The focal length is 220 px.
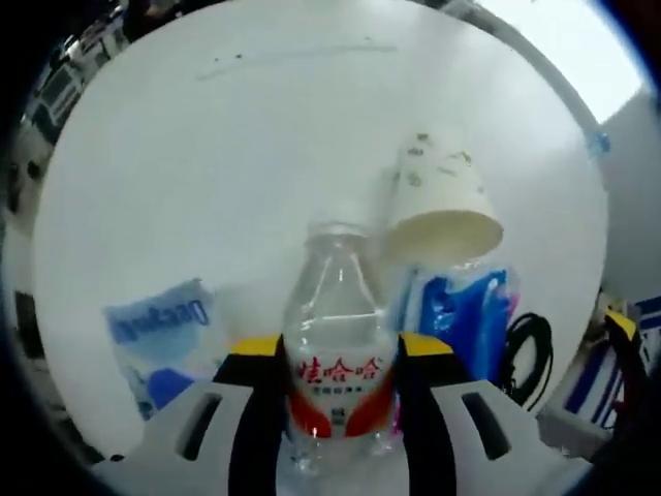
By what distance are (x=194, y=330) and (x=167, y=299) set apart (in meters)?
0.02

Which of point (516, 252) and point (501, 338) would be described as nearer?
point (501, 338)

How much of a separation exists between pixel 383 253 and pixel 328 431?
0.11 metres

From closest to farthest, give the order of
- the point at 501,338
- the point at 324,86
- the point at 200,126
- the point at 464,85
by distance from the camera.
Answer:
1. the point at 501,338
2. the point at 200,126
3. the point at 324,86
4. the point at 464,85

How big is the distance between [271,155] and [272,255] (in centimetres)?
7.5

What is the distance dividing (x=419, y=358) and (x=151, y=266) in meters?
0.18

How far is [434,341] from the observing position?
87 mm

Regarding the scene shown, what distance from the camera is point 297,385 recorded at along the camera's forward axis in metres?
0.08

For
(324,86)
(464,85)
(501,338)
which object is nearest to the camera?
(501,338)

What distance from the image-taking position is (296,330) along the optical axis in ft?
0.26

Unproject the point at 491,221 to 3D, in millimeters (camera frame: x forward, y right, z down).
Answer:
(85, 71, -10)

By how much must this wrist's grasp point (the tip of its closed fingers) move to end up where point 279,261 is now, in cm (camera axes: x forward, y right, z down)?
(0.7, -3.4, -3.8)

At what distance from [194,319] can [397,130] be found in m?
0.21

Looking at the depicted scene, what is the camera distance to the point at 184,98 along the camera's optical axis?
15.3 centimetres

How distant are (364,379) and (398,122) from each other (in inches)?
7.86

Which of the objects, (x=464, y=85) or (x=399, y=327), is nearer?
(x=399, y=327)

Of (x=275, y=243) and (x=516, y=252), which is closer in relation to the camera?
(x=275, y=243)

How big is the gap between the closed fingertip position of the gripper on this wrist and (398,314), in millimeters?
42

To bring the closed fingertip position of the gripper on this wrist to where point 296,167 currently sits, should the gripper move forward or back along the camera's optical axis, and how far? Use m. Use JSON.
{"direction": "forward", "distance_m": 0.025}

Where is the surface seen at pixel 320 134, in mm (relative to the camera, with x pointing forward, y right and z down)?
(159, -15, -85)

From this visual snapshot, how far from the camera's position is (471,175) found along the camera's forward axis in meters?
0.10

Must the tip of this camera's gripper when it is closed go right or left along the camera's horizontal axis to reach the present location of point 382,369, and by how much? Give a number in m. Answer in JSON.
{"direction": "right", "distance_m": 0.020}

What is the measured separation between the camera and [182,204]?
12.9 centimetres

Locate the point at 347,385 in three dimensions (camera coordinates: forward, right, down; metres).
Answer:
(0.074, 0.003, 0.057)

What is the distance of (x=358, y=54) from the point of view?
0.673ft

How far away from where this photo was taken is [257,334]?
0.12m

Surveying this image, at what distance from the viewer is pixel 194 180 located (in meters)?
0.14
